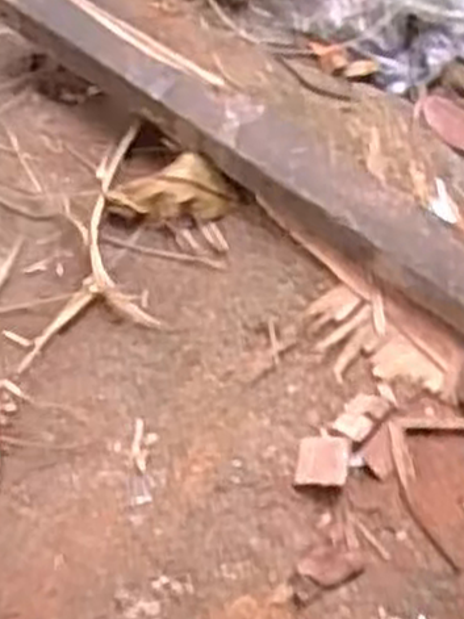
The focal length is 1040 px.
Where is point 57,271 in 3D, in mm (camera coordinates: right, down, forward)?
(-152, -34, 906)

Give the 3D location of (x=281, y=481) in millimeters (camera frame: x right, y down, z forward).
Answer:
(39, 132, 816)

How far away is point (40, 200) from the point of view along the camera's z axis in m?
0.946

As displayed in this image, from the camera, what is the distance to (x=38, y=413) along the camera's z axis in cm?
84.0

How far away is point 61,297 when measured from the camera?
2.936ft

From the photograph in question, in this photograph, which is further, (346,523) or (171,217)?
(171,217)

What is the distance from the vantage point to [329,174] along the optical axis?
905 millimetres

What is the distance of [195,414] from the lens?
846 millimetres

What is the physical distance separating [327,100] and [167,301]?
0.291m

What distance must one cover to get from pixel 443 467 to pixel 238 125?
352mm

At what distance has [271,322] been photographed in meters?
0.893

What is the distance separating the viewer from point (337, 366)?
0.869m

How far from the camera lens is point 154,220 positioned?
93.2cm

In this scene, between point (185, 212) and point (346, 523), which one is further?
point (185, 212)

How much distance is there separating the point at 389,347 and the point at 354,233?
0.346 feet

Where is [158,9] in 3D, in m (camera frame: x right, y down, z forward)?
(-0.081, -0.327, 1.109)

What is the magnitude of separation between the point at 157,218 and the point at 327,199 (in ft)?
0.508

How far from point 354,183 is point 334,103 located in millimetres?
172

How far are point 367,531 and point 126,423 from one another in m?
0.205

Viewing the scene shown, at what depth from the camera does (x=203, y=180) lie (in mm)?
943
